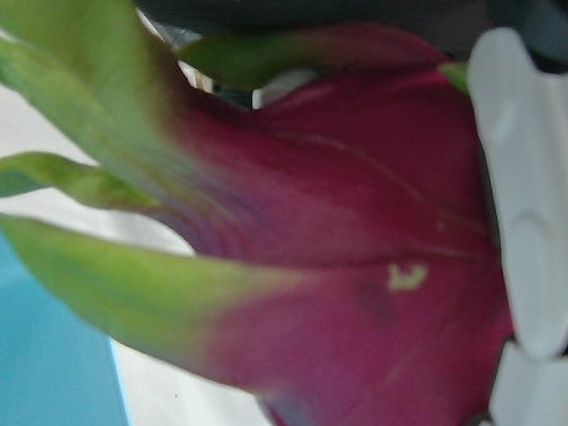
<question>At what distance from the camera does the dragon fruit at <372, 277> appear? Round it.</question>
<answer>0.09 metres.</answer>
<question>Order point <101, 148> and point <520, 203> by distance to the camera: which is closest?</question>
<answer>Point <520, 203>.</answer>
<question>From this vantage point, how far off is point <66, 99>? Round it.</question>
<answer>0.09 metres.</answer>
